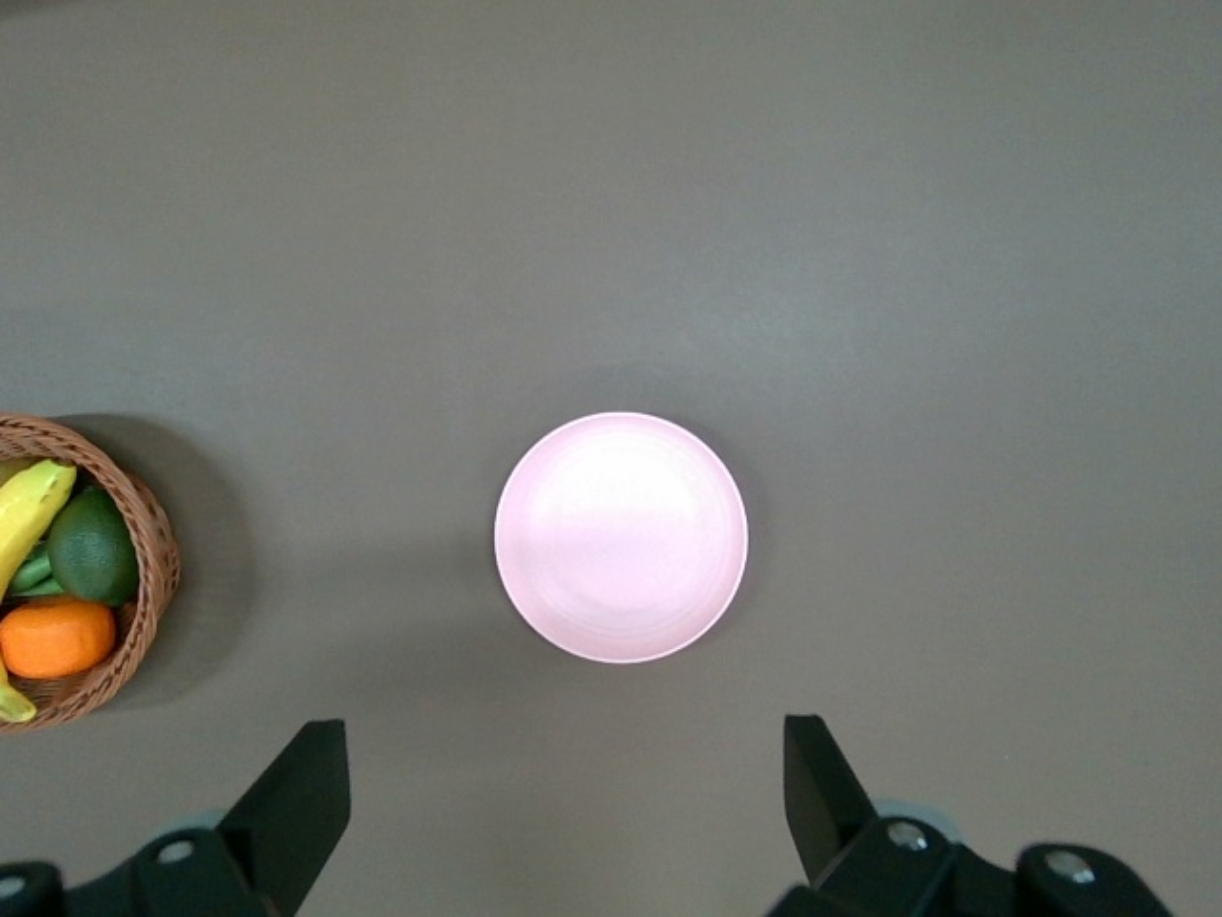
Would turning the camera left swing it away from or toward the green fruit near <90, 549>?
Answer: Toward.
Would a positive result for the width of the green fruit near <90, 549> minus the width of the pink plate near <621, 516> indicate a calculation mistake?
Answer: Yes.
